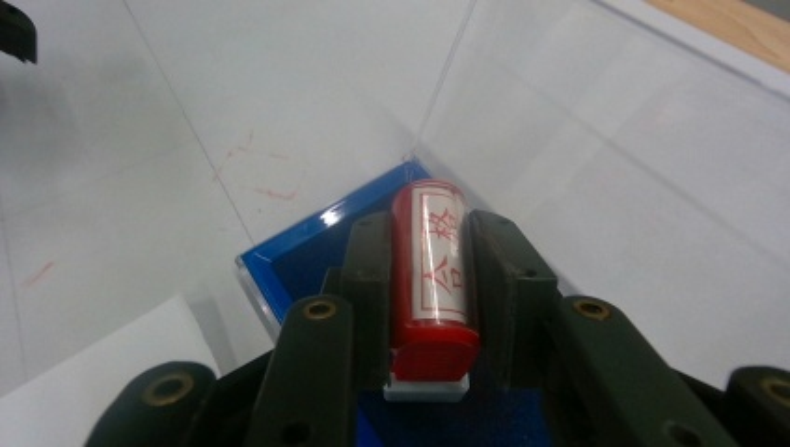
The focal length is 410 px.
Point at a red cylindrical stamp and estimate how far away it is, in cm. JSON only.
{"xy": [435, 343], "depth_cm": 8.2}
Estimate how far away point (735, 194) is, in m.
0.18
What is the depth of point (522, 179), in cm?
19.0
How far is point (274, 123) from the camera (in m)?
0.21
